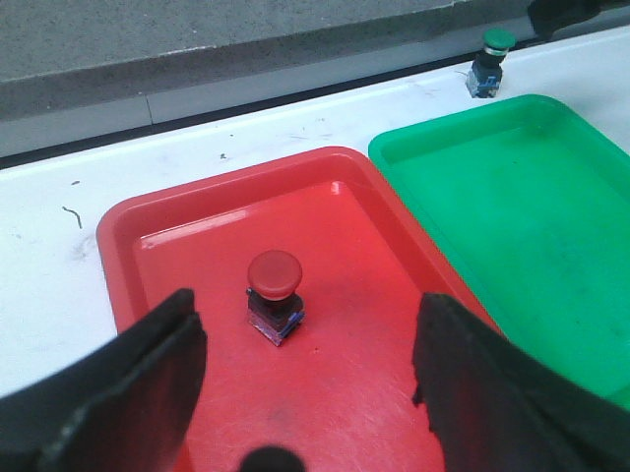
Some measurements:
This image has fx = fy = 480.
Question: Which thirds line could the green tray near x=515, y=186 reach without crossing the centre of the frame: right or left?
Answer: Right.

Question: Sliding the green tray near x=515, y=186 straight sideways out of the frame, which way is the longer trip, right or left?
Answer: Left.

